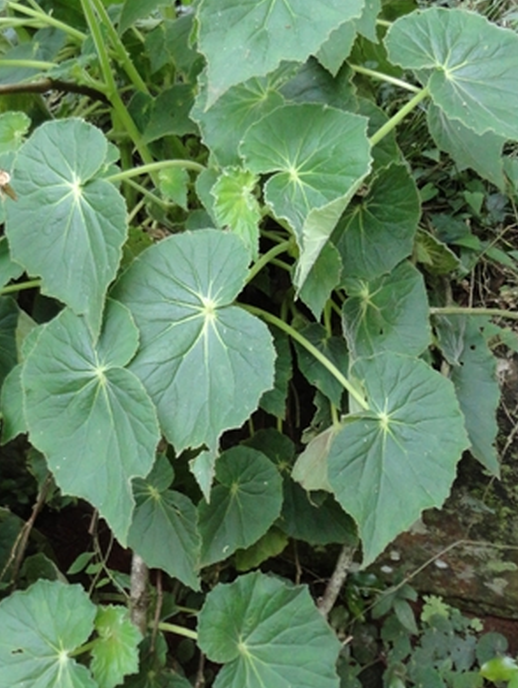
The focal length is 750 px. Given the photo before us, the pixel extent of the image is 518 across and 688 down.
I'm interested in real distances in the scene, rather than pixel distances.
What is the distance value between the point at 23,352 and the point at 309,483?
378 mm

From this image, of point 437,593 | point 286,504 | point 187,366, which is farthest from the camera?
point 437,593

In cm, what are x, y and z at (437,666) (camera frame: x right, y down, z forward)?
(26, 47, 118)

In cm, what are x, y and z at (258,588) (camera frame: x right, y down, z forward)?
(0, 29, 92)

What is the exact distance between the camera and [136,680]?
953 mm

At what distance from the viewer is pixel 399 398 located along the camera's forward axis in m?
0.88

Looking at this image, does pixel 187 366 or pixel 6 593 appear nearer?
pixel 187 366

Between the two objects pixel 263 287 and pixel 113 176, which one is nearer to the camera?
pixel 113 176

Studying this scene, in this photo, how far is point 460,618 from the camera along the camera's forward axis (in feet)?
4.04

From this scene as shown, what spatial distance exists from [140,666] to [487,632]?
56 centimetres

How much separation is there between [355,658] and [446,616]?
155 mm

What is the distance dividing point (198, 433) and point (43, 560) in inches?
17.4

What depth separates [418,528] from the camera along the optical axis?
1.28m

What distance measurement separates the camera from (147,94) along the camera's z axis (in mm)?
1018

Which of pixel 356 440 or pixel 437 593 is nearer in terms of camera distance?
pixel 356 440

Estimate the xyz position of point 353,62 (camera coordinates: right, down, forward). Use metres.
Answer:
(0.13, -0.39, 1.02)

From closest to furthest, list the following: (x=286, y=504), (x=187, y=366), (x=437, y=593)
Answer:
1. (x=187, y=366)
2. (x=286, y=504)
3. (x=437, y=593)

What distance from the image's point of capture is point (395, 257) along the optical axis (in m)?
0.95

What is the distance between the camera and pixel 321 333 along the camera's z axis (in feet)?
3.43

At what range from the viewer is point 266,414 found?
114cm

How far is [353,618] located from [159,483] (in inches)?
19.7

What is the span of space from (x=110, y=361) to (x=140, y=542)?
23 centimetres

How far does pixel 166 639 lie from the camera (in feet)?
3.72
